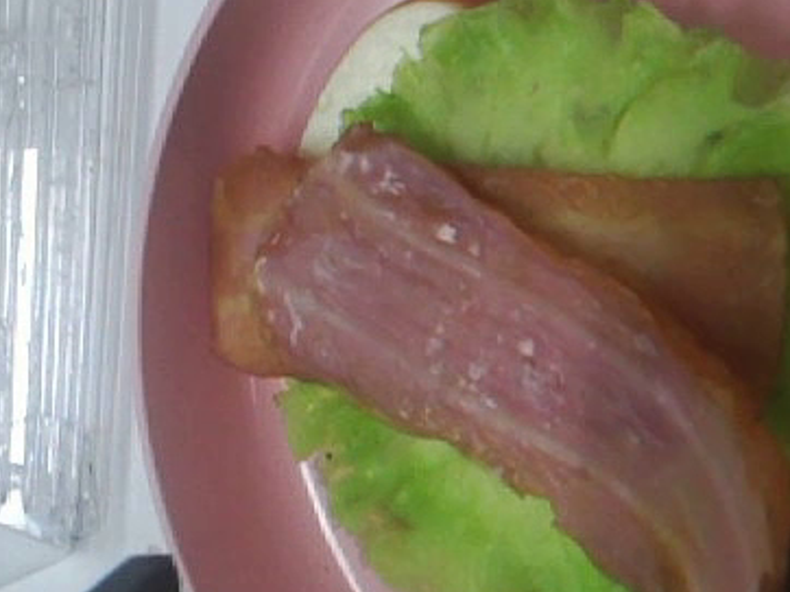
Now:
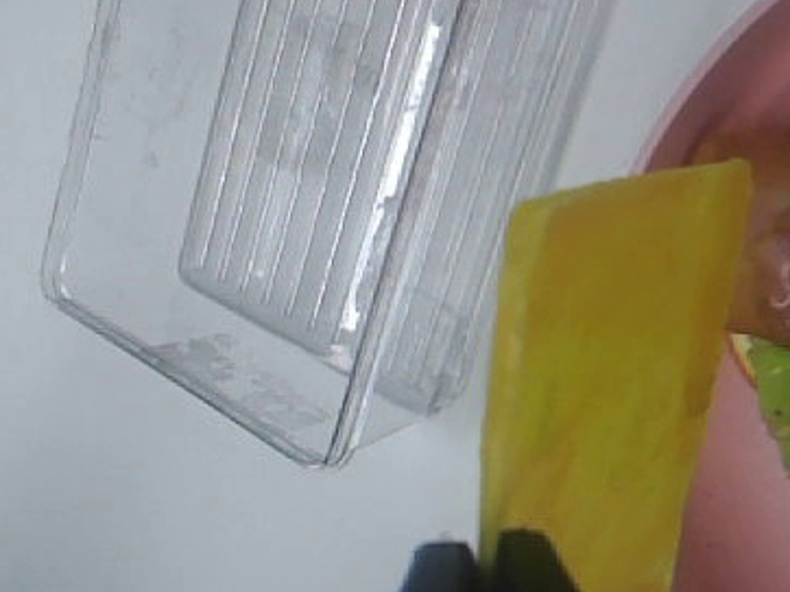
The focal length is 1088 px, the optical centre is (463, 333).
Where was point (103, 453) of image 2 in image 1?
out of view
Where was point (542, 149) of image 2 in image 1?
[117, 229]
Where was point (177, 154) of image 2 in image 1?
out of view
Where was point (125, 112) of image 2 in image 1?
out of view
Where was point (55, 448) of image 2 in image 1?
out of view
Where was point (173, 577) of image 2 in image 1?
out of view
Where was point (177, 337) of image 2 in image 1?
out of view
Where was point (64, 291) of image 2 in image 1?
out of view
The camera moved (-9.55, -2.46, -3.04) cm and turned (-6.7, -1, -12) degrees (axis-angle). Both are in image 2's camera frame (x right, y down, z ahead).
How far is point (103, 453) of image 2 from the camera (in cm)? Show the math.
Same point in image 1: out of view, so can't triangulate
Depth by eye ~ 42.7 cm
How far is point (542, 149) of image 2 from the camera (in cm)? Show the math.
Same point in image 1: (117, 229)
Lens distortion: small
Without the rotation = (117, 229) rotated by (6.7, 1, 12) degrees = (173, 31)
Shift in x = 173 - 542 = -369 px
Pixels from centre = 173 - 463 = -290 px
Depth = (focal length * move right - pixels from centre * move ahead) / shift = (1088 * (-9.55) - (-290) * (-3.04)) / (-369) = (-10390.4 - 881.6) / (-369) = -11272 / (-369) = 30.5 cm
